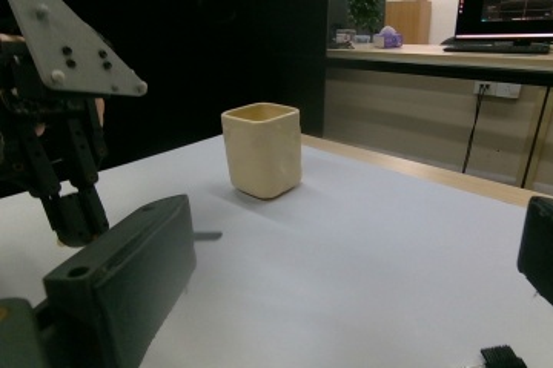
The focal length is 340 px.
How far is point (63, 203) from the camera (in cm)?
22.5
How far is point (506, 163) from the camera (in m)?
1.442
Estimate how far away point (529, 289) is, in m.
0.295
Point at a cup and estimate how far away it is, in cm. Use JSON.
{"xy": [261, 126], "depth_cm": 39.8}
